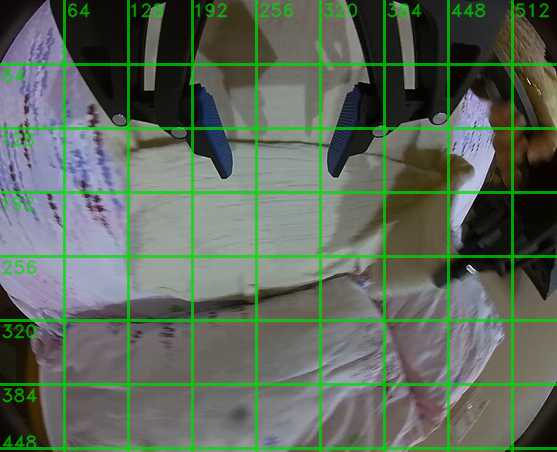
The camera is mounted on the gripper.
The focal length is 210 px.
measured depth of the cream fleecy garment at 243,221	21.2 centimetres
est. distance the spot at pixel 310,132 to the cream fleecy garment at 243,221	10.9 centimetres
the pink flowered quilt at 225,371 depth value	18.3 centimetres
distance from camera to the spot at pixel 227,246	22.2 centimetres
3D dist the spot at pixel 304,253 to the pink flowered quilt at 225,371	17.7 centimetres
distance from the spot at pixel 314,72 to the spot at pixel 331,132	6.0 centimetres
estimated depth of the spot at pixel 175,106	6.1 centimetres
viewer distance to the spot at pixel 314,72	14.6 centimetres
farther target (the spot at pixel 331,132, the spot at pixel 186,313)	the spot at pixel 186,313
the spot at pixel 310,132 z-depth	18.0 centimetres
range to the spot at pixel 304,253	27.6 centimetres
